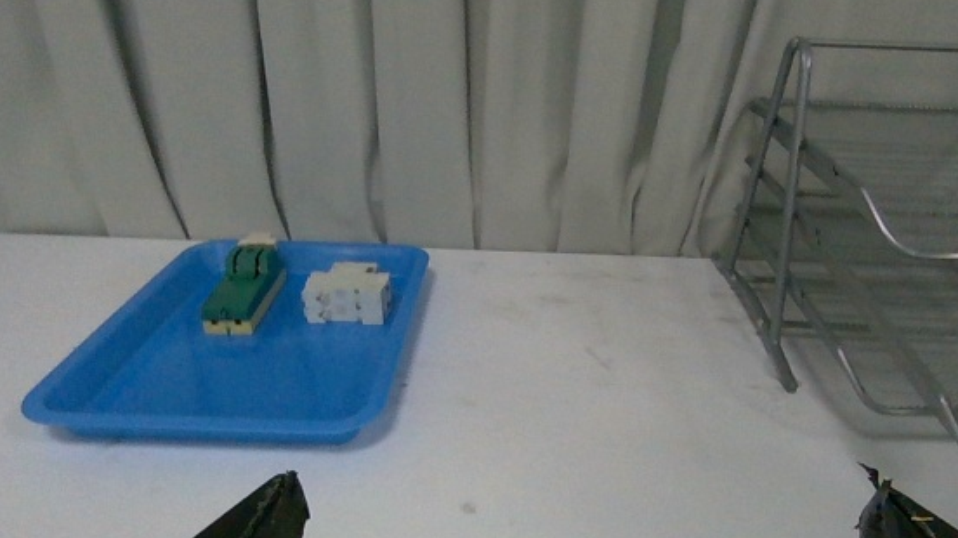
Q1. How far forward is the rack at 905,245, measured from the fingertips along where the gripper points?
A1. Approx. 34 cm.

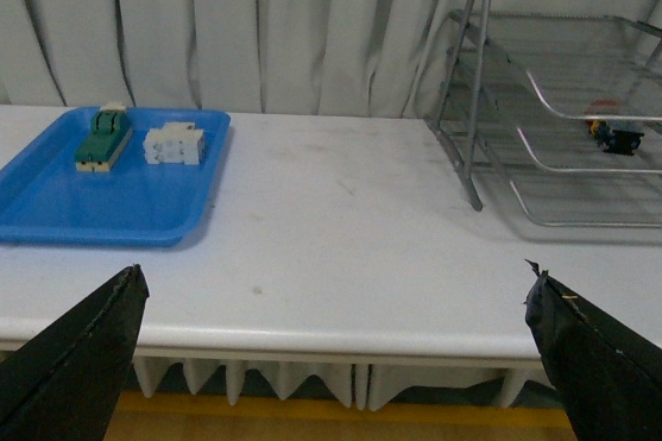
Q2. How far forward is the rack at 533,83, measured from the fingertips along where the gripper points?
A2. Approx. 36 cm.

